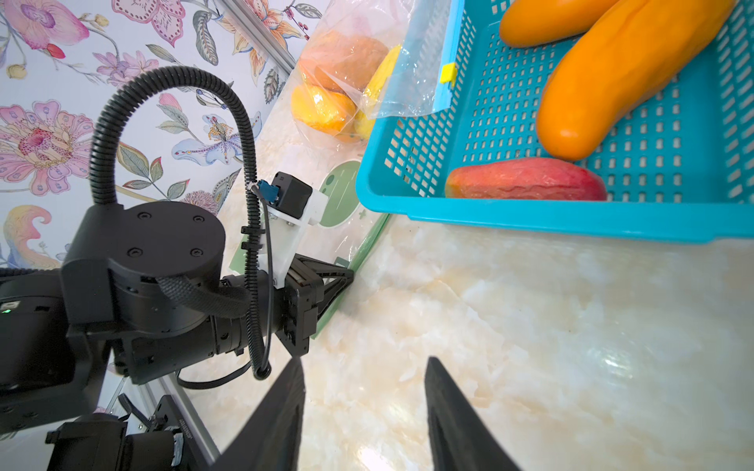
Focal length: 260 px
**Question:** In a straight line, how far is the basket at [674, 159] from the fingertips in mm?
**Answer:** roughly 275 millimetres

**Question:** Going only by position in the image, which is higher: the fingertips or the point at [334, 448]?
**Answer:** the fingertips

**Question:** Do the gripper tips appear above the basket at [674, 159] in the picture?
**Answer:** no

